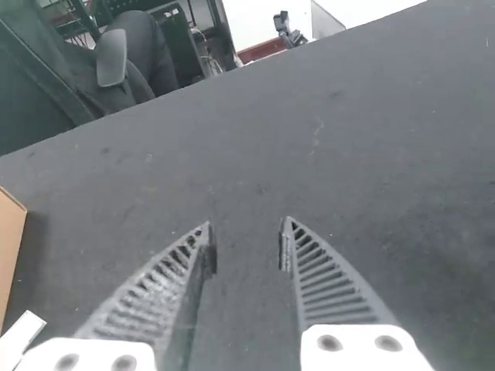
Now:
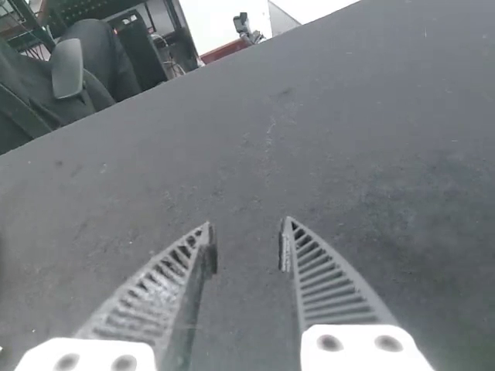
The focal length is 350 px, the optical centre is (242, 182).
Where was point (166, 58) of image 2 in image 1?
[204, 53]
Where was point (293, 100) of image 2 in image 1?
[341, 103]
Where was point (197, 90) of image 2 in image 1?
[242, 87]
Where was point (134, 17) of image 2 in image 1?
[175, 10]
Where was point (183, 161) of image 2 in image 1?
[226, 157]
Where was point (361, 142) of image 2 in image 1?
[411, 151]
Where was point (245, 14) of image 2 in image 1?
[286, 12]
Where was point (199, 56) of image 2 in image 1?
[237, 52]
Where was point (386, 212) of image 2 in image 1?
[435, 225]
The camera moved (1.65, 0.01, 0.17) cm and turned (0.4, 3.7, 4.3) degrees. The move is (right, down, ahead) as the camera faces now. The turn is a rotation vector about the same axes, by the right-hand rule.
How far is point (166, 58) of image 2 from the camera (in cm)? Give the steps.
Same point in image 1: (204, 53)
Lens distortion: small
Corrected for the turn = (204, 53) rotated by (-0.4, -3.7, -4.3) degrees = (171, 59)
Parallax in x = 171 - 166 = 5 px, too small to triangulate
Depth: about 133.5 cm
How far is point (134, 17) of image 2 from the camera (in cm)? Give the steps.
Same point in image 1: (175, 10)
Lens distortion: small
Corrected for the turn = (175, 10) rotated by (-0.4, -3.7, -4.3) degrees = (139, 17)
Parallax in x = 139 - 134 = 5 px, too small to triangulate
Depth: about 118.0 cm
